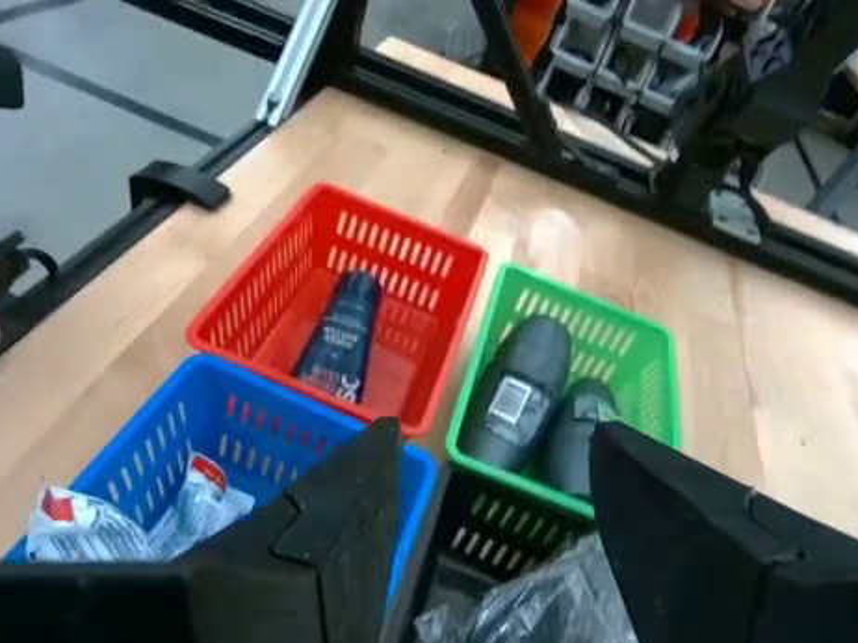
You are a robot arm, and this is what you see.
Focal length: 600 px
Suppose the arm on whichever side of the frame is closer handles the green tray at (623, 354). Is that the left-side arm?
no
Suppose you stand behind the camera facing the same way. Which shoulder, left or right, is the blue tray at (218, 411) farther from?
right
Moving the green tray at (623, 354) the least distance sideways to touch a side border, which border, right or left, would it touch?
right
